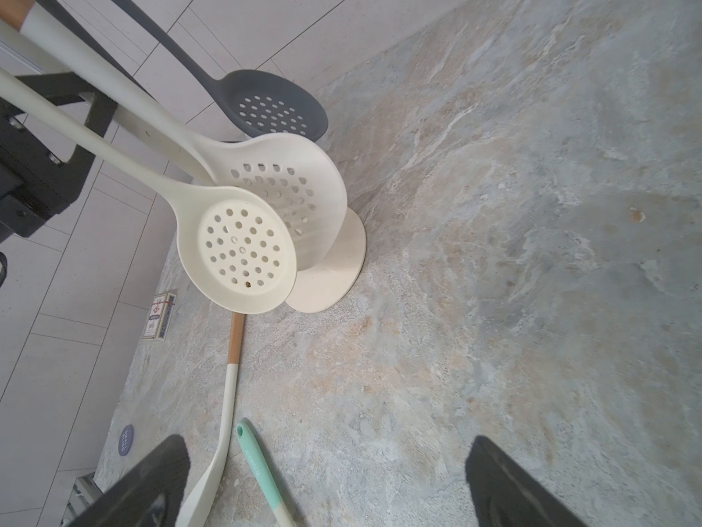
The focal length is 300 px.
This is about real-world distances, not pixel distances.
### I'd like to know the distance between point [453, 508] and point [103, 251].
0.79 m.

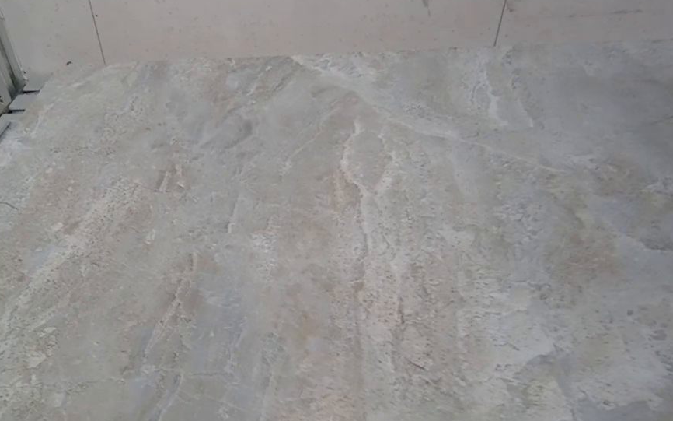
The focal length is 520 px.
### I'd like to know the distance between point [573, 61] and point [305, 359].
0.28 m.

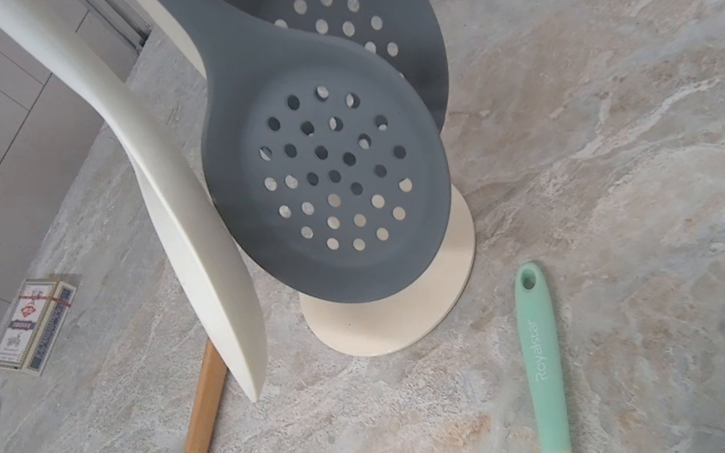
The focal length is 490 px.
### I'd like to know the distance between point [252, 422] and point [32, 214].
0.50 m.

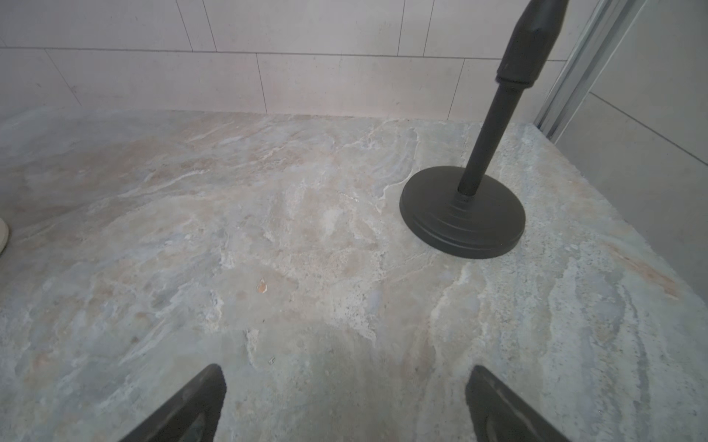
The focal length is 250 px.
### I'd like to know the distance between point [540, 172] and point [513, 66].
0.19 m.

